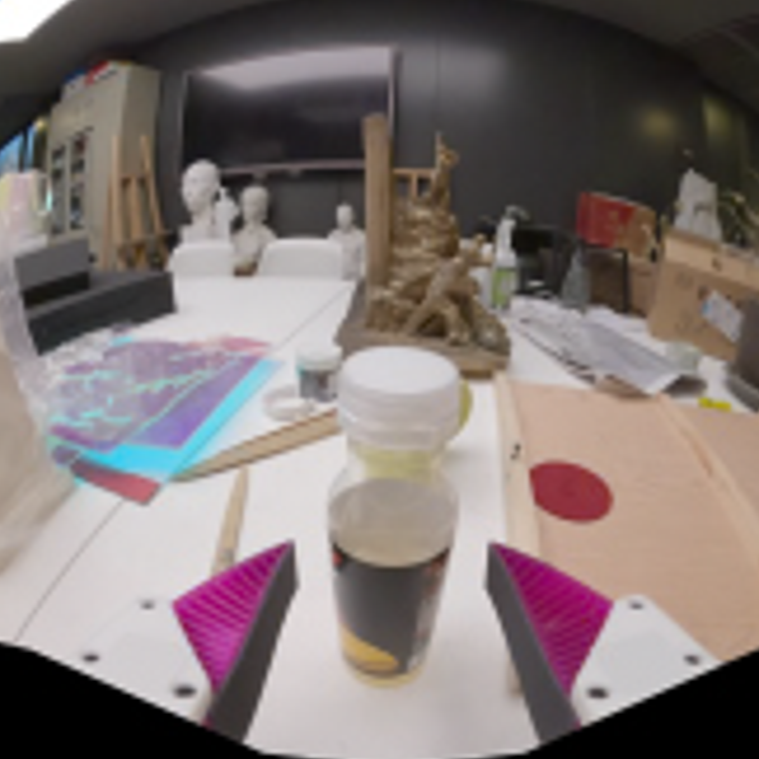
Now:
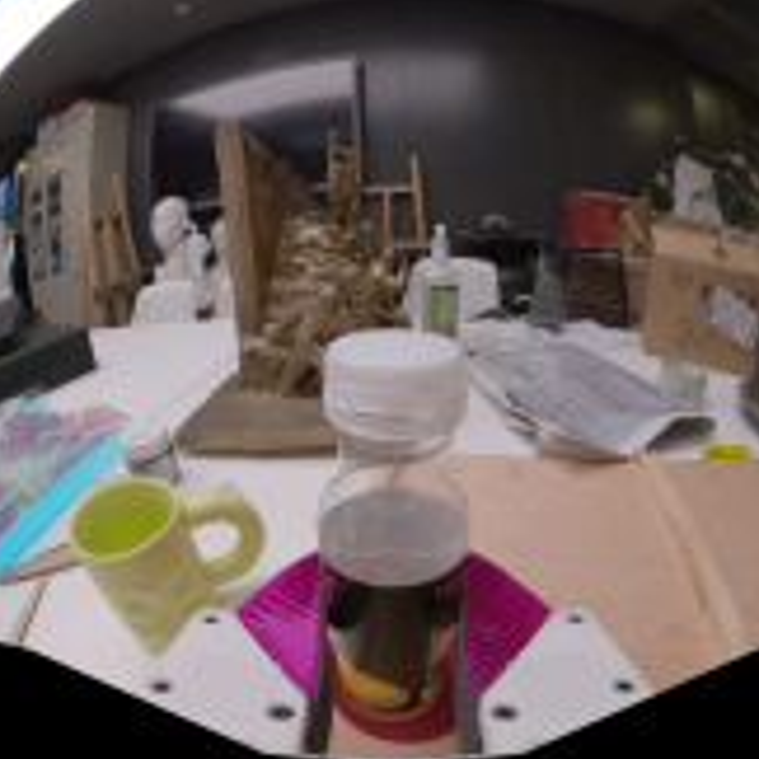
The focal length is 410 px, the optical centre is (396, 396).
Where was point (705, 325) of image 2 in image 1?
[700, 319]
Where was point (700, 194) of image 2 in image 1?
[702, 206]
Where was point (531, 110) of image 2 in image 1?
[554, 112]
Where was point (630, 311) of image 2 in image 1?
[630, 303]
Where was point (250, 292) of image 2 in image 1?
[383, 254]
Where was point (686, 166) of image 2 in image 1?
[692, 178]
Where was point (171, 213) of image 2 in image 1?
[203, 176]
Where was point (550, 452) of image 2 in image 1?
[602, 387]
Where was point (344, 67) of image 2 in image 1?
[383, 53]
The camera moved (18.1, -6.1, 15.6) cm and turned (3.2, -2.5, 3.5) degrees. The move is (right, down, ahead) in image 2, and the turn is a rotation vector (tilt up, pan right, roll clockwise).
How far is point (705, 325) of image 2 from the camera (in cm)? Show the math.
Match in image 1: (700, 319)
Lens distortion: too large to triangulate
Depth by eye ≈ 64.1 cm
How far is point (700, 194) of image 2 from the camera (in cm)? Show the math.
Match in image 1: (702, 206)
Lens distortion: too large to triangulate
Depth by eye ≈ 155.0 cm
